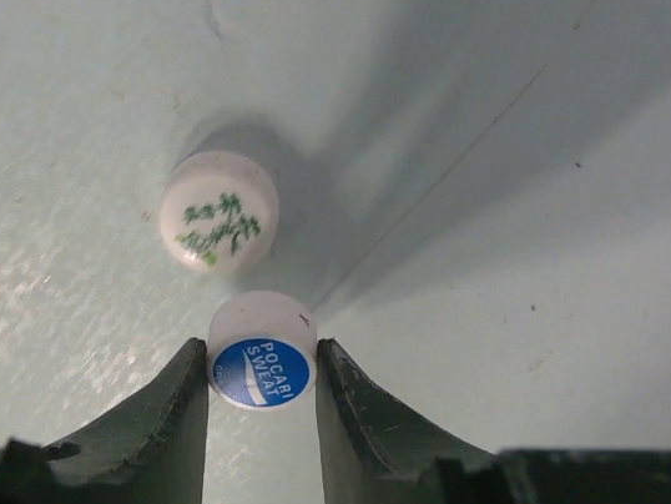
Is the white cap at (218, 211) closer to the right or left edge of the photo? Answer: Left
If you pan a magnifier downward starting at the photo's top edge, which of the white cap at (218, 211) or the blue cap at (262, 369) does it pass over first? Answer: The white cap
